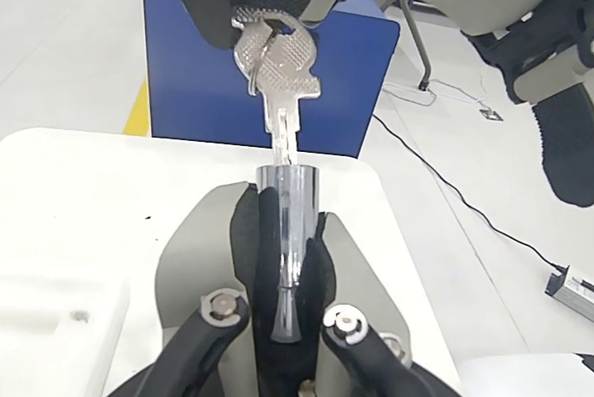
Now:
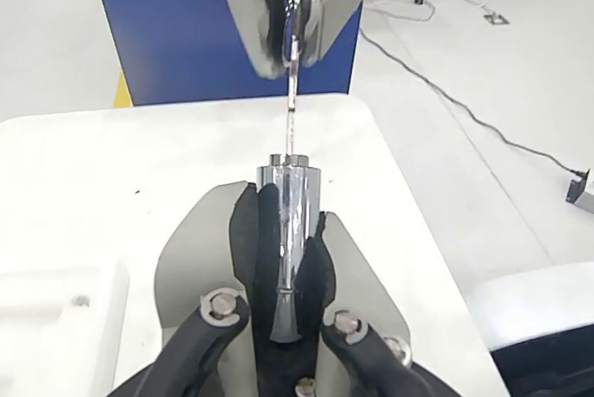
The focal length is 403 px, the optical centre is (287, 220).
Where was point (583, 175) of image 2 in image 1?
[563, 270]
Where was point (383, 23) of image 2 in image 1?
[388, 102]
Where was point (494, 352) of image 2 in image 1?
out of view
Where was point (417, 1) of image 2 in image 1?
[421, 87]
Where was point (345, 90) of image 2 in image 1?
[355, 155]
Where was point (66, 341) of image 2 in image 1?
[58, 354]
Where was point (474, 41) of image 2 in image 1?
[470, 131]
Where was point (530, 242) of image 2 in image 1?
[509, 328]
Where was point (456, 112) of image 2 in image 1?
[447, 193]
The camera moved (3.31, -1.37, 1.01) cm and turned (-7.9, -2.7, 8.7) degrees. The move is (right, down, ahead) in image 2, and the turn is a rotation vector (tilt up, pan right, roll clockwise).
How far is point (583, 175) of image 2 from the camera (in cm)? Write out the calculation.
Match in image 1: (563, 270)
Lens distortion: too large to triangulate
Depth by eye ≈ 139.4 cm
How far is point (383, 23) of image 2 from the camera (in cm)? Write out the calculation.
Match in image 1: (388, 102)
Lens distortion: small
With the camera's turn undone = (388, 102) rotated by (7.9, 2.7, -8.7) degrees = (390, 20)
Shift in x = 390 - 383 = 7 px, too small to triangulate
Depth by eye ≈ 217.3 cm
